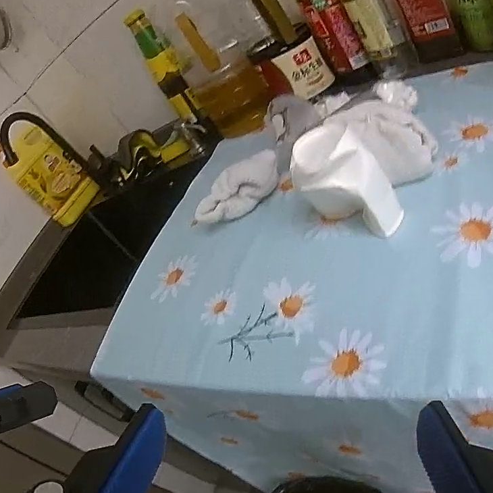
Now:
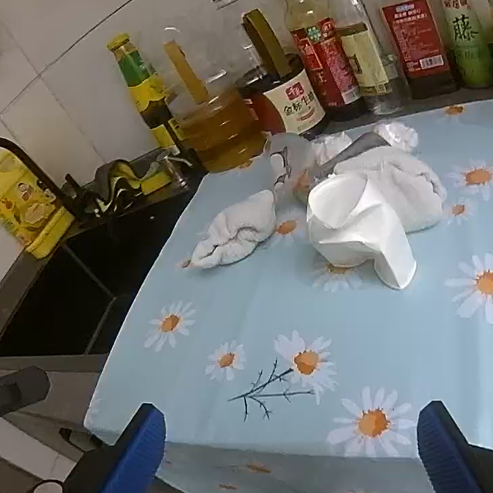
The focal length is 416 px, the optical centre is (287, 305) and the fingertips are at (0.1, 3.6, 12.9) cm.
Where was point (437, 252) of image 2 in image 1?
[426, 202]
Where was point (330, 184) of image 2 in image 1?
[316, 135]
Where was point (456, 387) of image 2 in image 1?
[430, 331]
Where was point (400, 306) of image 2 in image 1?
[384, 253]
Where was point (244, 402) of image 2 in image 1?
[230, 345]
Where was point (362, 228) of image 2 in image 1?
[342, 174]
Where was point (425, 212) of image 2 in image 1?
[413, 163]
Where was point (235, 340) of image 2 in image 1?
[229, 288]
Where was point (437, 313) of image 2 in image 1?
[419, 259]
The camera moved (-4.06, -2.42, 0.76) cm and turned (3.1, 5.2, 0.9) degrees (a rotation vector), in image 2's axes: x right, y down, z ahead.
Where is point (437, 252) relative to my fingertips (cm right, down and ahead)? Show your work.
Same point in image 1: (426, 202)
Lens distortion: noticeable, but triangulation still works here
With the camera's turn undone = (426, 202) rotated by (-3.1, -5.2, -0.9) degrees = (382, 226)
Disparity in x = 382 - 437 = -55 px
Pixels from centre = 382 - 287 = 95 px
Depth = (focal length · move right - pixels from centre · move ahead) / disparity = (416 · (-4.06) - 95 · 0.76) / (-55) = (-1688.96 - 72.2) / (-55) = -1761.16 / (-55) = 32.0 cm
Right of the camera ≈ 12.2 cm
Down from the camera ≈ -4.3 cm
From the fingertips = (right, down, depth) - fingertips = (12.2, -4.3, 32.0) - (0.1, 3.6, 12.9) = (12.1, -7.9, 19.1) cm
Between the fingers? no
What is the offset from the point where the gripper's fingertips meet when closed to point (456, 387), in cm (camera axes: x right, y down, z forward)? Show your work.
Same point in image 1: (430, 331)
Lens distortion: too large to triangulate
Estimated depth ≈ 24.3 cm
Right of the camera ≈ 10.6 cm
Down from the camera ≈ 5.2 cm
From the fingertips = (right, down, depth) - fingertips = (10.6, 5.2, 24.3) - (0.1, 3.6, 12.9) = (10.5, 1.6, 11.4) cm
Between the fingers? no
